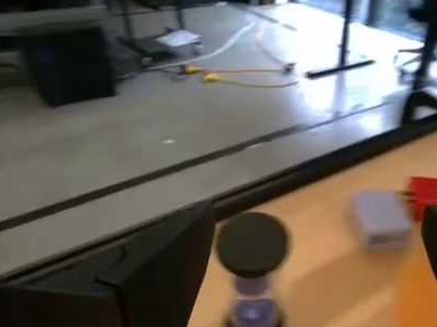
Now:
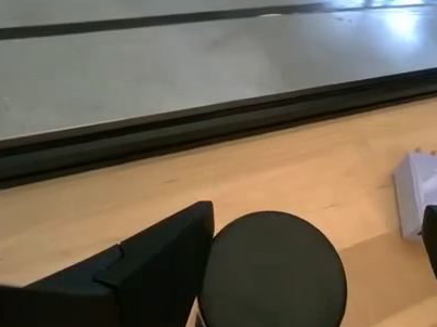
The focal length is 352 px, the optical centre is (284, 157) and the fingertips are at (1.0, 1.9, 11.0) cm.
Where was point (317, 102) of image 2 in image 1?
[282, 179]
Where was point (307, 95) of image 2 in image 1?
[275, 177]
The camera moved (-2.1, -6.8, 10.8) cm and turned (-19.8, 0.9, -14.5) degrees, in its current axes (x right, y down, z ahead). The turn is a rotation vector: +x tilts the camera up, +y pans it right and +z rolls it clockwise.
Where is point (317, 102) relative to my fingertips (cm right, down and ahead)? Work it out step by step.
Same point in image 1: (282, 179)
Lens distortion: small
Without the rotation = (282, 179) rotated by (19.8, -0.9, 14.5) degrees = (286, 54)
Parallax in y = 54 - 102 = -48 px
Pixels from centre = 54 - 157 = -103 px
Depth = (focal length × move down - pixels from centre × move ahead) / parallax = (352 × (-6.8) - (-103) × 10.8) / (-48) = (-2393.6 - (-1112.4)) / (-48) = -1281.2 / (-48) = 26.7 cm
Right of the camera = (x - centre x) × depth / focal length = (317 - 284) × 26.7 / 352 = 2.5 cm
Down from the camera = (y - centre y) × depth / focal length = (102 - 157) × 26.7 / 352 = -4.2 cm
From the fingertips = (right, down, depth) - fingertips = (2.5, -4.2, 26.7) - (1.0, 1.9, 11.0) = (1.5, -6.1, 15.7) cm
Between the fingers? no
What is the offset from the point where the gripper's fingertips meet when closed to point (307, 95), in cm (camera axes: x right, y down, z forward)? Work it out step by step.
Same point in image 1: (275, 177)
Lens distortion: small
Without the rotation = (275, 177) rotated by (19.8, -0.9, 14.5) degrees = (280, 50)
Parallax in y = 50 - 95 = -45 px
Pixels from centre = 50 - 157 = -107 px
Depth = (focal length × move down - pixels from centre × move ahead) / parallax = (352 × (-6.8) - (-107) × 10.8) / (-45) = (-2393.6 - (-1155.6)) / (-45) = -1238 / (-45) = 27.5 cm
Right of the camera = (x - centre x) × depth / focal length = (307 - 284) × 27.5 / 352 = 1.8 cm
Down from the camera = (y - centre y) × depth / focal length = (95 - 157) × 27.5 / 352 = -4.8 cm
From the fingertips = (right, down, depth) - fingertips = (1.8, -4.8, 27.5) - (1.0, 1.9, 11.0) = (0.8, -6.7, 16.5) cm
Between the fingers? no
